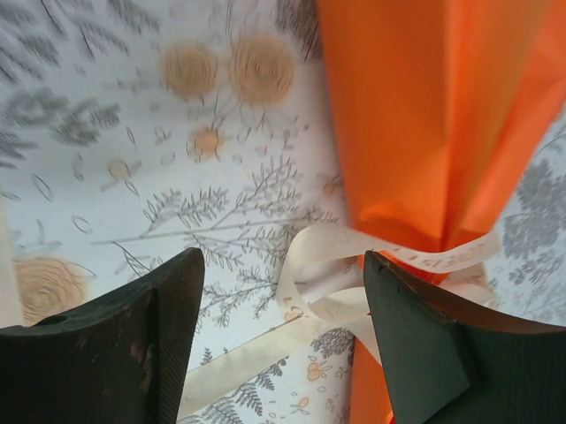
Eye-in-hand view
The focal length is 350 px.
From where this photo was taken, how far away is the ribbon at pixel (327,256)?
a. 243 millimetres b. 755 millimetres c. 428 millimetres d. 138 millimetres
a.

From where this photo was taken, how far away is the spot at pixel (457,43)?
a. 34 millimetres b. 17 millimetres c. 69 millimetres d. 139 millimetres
d.

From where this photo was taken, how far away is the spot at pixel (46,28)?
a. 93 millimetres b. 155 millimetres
b.

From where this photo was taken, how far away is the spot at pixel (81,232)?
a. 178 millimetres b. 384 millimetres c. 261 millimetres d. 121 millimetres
a.

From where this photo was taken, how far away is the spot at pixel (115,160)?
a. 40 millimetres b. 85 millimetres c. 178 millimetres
c.

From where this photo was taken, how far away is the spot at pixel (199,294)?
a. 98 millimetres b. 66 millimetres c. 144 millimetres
c.

